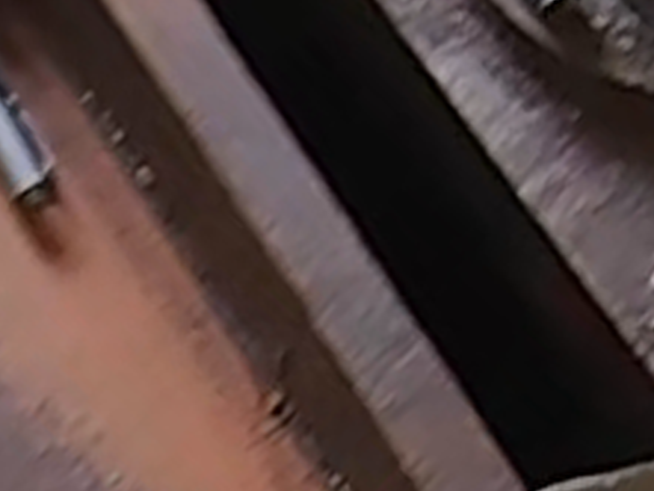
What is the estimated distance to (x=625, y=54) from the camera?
0.38 meters

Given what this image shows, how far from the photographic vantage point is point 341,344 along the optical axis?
1.140 ft

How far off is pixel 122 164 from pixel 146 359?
4.8 centimetres

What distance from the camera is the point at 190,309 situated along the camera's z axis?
40.2cm

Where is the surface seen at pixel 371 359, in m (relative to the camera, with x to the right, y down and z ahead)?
(0.009, 0.022, 0.346)

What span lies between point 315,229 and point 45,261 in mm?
80

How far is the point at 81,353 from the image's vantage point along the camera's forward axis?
1.304 feet

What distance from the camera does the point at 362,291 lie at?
0.35 metres

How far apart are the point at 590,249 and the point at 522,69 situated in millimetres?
43

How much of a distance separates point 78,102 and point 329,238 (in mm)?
94

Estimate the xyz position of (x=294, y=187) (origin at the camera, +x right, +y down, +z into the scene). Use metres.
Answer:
(-0.006, -0.011, 0.356)

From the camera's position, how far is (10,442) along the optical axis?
38.9cm

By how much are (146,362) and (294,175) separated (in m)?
0.07

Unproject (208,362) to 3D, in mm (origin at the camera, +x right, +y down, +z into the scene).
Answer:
(-26, 26, 398)

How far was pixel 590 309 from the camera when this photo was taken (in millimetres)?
383

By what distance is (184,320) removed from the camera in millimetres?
401

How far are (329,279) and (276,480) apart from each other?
0.06 m

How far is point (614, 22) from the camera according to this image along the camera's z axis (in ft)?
1.26
